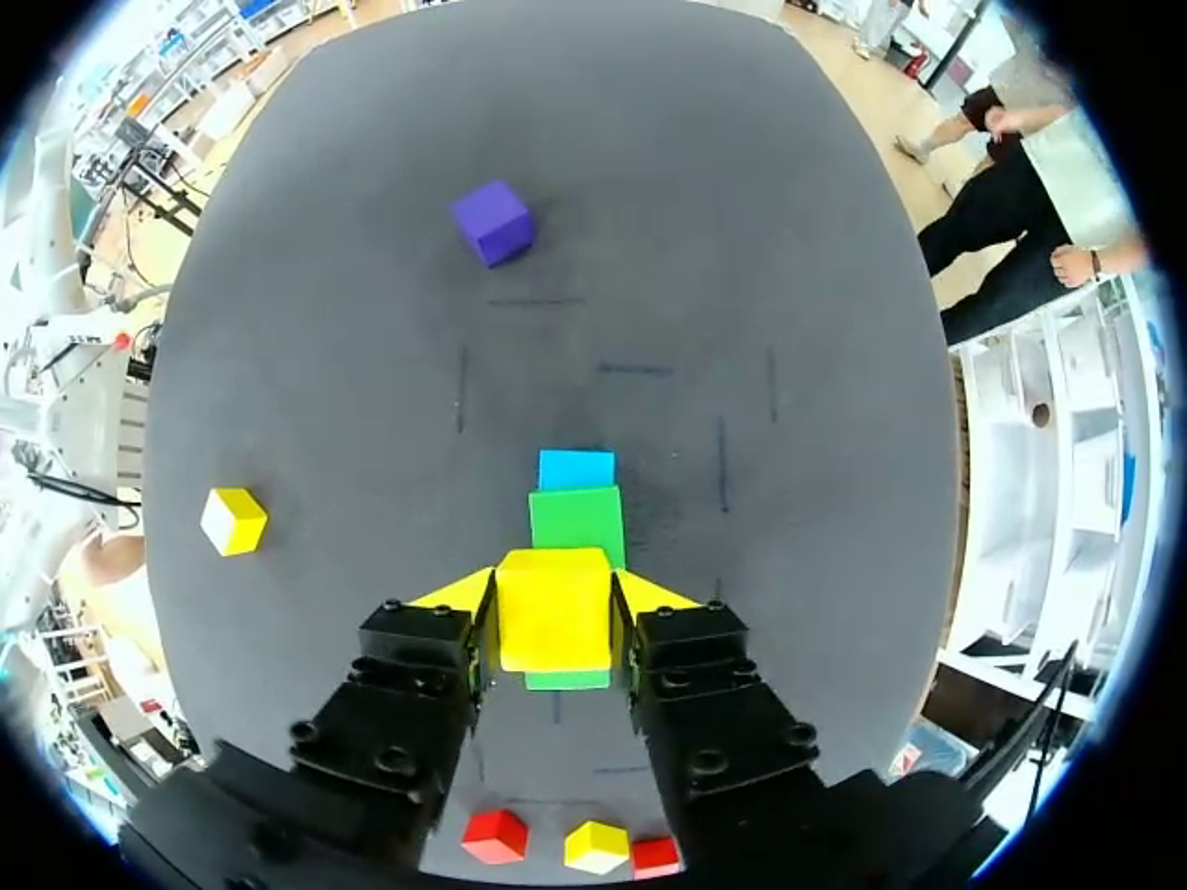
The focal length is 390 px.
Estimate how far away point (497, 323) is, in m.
0.196
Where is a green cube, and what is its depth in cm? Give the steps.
Position in the image: (579, 518)
Opposite edges: (532, 532), (621, 527)
Size in the image = sqrt((621 - 532)^2 + (532 - 527)^2) = 89 px
Actual size: about 2.9 cm
Distance = focal length * actual size / size in the image = 390 * 2.9 / 89 = 12.7 cm
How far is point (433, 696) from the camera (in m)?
0.057
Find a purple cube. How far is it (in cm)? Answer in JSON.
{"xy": [492, 217], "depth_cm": 17.2}
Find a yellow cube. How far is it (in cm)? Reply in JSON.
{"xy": [236, 527], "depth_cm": 15.7}
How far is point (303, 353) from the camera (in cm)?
19.7
